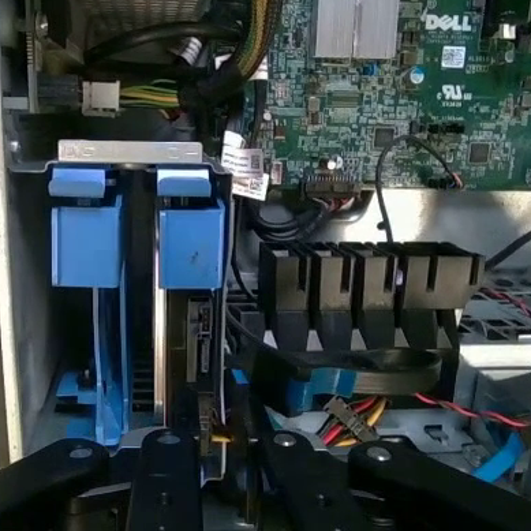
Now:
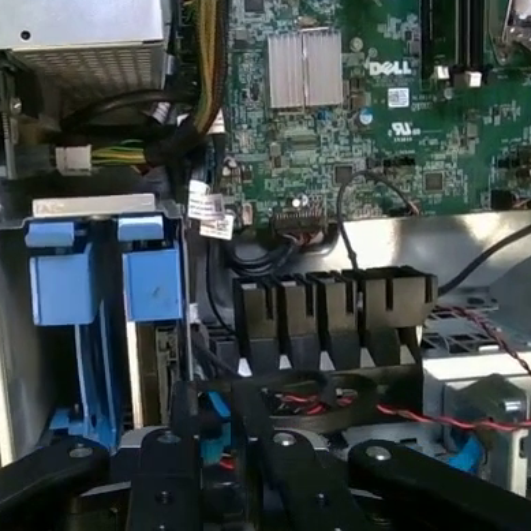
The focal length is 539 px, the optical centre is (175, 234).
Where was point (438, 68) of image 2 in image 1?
[504, 27]
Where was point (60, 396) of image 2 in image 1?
[65, 354]
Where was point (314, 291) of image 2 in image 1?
[352, 264]
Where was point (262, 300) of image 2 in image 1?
[295, 270]
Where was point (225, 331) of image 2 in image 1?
[244, 296]
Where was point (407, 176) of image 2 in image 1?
[451, 145]
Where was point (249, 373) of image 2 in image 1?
[275, 346]
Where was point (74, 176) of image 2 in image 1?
[96, 117]
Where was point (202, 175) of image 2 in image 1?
[239, 126]
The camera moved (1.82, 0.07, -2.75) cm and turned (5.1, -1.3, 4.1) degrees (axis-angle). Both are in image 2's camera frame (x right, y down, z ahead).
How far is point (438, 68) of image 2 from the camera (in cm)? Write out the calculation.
In image 1: (504, 27)
Lens distortion: small
Without the rotation = (504, 27) rotated by (-5.1, 1.3, -4.1) degrees = (497, 55)
Disparity in x = 497 − 438 = 59 px
Pixels from centre = 497 − 175 = 322 px
Depth = (focal length × move right − pixels from centre × move ahead) / disparity = (539 × 1.82 − 322 × (-2.75)) / 59 = (980.98 − (-885.5)) / 59 = 1866.48 / 59 = 31.6 cm
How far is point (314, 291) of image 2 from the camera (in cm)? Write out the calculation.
In image 1: (352, 264)
Lens distortion: small
Without the rotation = (352, 264) rotated by (-5.1, 1.3, -4.1) degrees = (371, 299)
Disparity in x = 371 − 314 = 57 px
Pixels from centre = 371 − 175 = 196 px
Depth = (focal length × move right − pixels from centre × move ahead) / disparity = (539 × 1.82 − 196 × (-2.75)) / 57 = (980.98 − (-539)) / 57 = 1519.98 / 57 = 26.7 cm
